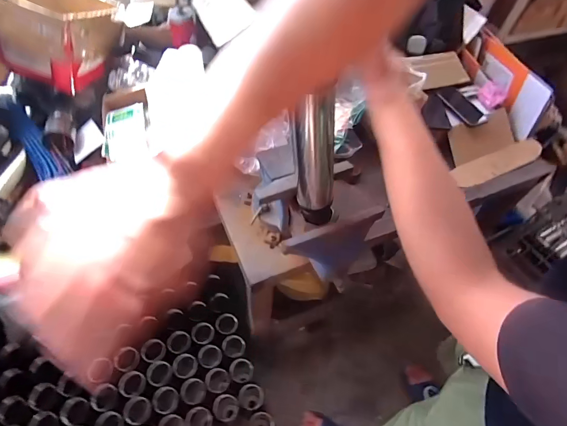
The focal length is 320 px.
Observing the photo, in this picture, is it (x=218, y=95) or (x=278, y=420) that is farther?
(x=278, y=420)

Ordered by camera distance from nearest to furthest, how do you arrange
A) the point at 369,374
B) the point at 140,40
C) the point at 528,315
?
the point at 528,315 < the point at 140,40 < the point at 369,374

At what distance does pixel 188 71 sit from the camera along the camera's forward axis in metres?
0.93

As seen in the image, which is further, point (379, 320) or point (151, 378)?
point (379, 320)

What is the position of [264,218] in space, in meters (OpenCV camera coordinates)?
(-0.043, 0.014, 0.733)

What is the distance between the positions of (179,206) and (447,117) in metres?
0.99

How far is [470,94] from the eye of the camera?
1046 mm

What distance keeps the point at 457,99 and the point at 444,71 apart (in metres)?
0.13

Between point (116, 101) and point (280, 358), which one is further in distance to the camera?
point (280, 358)

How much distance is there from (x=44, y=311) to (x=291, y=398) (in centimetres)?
118.0

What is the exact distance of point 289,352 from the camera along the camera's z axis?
1.28 meters

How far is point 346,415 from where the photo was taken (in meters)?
1.17

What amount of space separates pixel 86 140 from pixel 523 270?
1457mm

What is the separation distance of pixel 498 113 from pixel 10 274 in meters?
1.41

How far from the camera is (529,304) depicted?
235 mm

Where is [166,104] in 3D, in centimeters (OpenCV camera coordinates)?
(-34.2, -31.6, 94.1)

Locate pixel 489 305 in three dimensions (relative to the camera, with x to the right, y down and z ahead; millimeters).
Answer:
(165, 74, 257)

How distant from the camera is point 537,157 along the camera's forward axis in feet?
3.20

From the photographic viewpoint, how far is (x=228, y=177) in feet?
0.74

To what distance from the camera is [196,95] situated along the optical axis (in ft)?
3.04

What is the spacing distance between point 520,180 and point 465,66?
0.45m

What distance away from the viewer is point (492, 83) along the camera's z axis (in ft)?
3.50

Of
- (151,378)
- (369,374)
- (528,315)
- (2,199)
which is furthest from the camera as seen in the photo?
(369,374)
